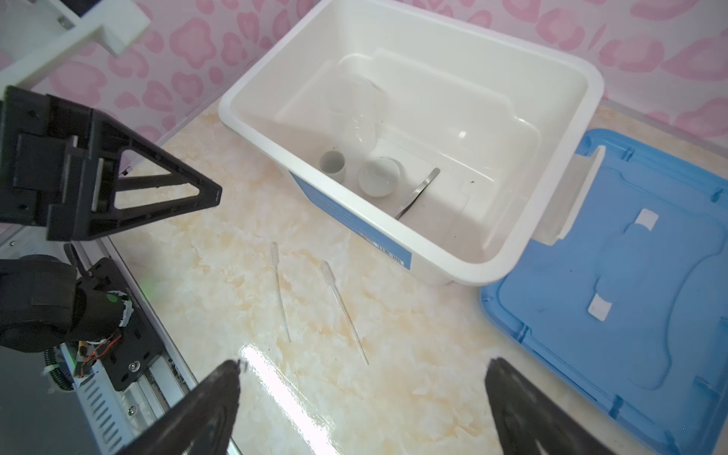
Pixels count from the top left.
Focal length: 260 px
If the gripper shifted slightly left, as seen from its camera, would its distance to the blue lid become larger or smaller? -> Larger.
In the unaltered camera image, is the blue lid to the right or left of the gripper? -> Right.
